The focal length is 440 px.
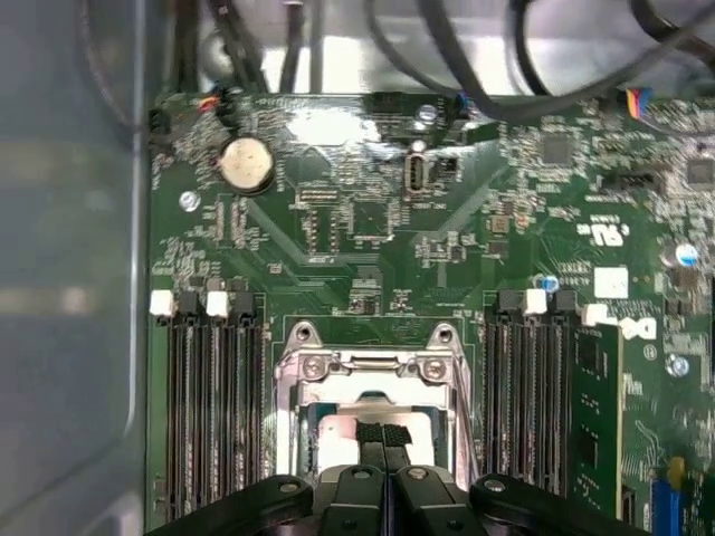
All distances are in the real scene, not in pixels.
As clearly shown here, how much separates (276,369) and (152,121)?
0.108 m

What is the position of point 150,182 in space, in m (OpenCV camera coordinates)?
(-0.084, -0.037, 0.179)

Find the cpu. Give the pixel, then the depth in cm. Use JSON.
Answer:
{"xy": [336, 437], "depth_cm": 16.4}

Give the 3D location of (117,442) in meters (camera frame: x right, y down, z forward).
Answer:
(-0.087, 0.062, 0.161)

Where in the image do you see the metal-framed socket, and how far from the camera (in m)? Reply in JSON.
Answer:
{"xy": [369, 366], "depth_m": 0.172}

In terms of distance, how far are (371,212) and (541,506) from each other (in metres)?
0.117

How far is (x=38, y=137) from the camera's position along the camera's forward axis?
4.75 inches

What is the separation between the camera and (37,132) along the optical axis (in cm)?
12.0

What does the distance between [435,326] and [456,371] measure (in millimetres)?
19

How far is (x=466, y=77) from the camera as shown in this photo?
14.4 centimetres

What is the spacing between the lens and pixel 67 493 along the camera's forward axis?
13.4cm

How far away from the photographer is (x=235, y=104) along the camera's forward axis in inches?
6.98

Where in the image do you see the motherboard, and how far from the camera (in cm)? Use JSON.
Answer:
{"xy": [358, 223], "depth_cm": 17.9}

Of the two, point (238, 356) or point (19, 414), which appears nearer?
point (19, 414)

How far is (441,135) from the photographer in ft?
0.587

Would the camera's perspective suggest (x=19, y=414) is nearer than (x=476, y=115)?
Yes

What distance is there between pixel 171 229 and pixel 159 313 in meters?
0.037

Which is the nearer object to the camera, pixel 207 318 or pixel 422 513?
pixel 422 513

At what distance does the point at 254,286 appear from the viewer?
0.178 meters

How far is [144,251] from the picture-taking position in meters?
0.177
